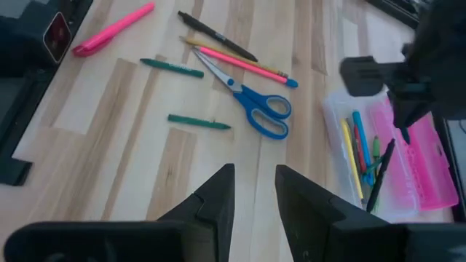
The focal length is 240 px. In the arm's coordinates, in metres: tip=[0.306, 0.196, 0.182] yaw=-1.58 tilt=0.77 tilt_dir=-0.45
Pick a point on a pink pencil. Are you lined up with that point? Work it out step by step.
Pink pencil: pixel (290, 83)
Spot straight below the gripper: (179, 196)
Offset right in the image ≈ 0.174 m
Offset up in the image ≈ 0.192 m
Image right, in the arm's axes = (cos(yaw), sin(yaw)) = (cos(-1.58), sin(-1.58)) = (-0.009, -1.000)
Image up, in the arm's axes = (-sin(yaw), cos(yaw)) = (1.000, -0.009)
Move = offset right × image right + offset up × image up = 0.174 × (-0.009, -1.000) + 0.192 × (1.000, -0.009) = (0.190, -0.176) m
Goal = tip + move = (0.306, 0.196) + (0.190, -0.176) = (0.496, 0.020) m
Distance to move = √(0.190² + (-0.176)²) = 0.259 m
Lined up (within 0.02 m)? 0.259 ≥ 0.02, so no
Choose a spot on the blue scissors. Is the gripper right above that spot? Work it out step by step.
Blue scissors: pixel (255, 101)
Spot straight below the gripper: (179, 196)
Offset right in the image ≈ 0.105 m
Offset up in the image ≈ 0.144 m
Image right, in the arm's axes = (cos(yaw), sin(yaw)) = (cos(-1.58), sin(-1.58)) = (-0.009, -1.000)
Image up, in the arm's axes = (-sin(yaw), cos(yaw)) = (1.000, -0.009)
Move = offset right × image right + offset up × image up = 0.105 × (-0.009, -1.000) + 0.144 × (1.000, -0.009) = (0.143, -0.106) m
Goal = tip + move = (0.306, 0.196) + (0.143, -0.106) = (0.449, 0.090) m
Distance to move = √(0.143² + (-0.106)²) = 0.178 m
Lined up (within 0.02 m)? 0.178 ≥ 0.02, so no
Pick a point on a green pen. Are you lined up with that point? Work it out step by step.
Green pen: pixel (157, 64)
Spot straight below the gripper: (179, 196)
Offset right in the image ≈ -0.043 m
Offset up in the image ≈ 0.174 m
Image right, in the arm's axes = (cos(yaw), sin(yaw)) = (cos(-1.58), sin(-1.58)) = (-0.009, -1.000)
Image up, in the arm's axes = (-sin(yaw), cos(yaw)) = (1.000, -0.009)
Move = offset right × image right + offset up × image up = -0.043 × (-0.009, -1.000) + 0.174 × (1.000, -0.009) = (0.174, 0.041) m
Goal = tip + move = (0.306, 0.196) + (0.174, 0.041) = (0.480, 0.237) m
Distance to move = √(0.174² + 0.041²) = 0.179 m
Lined up (within 0.02 m)? 0.179 ≥ 0.02, so no
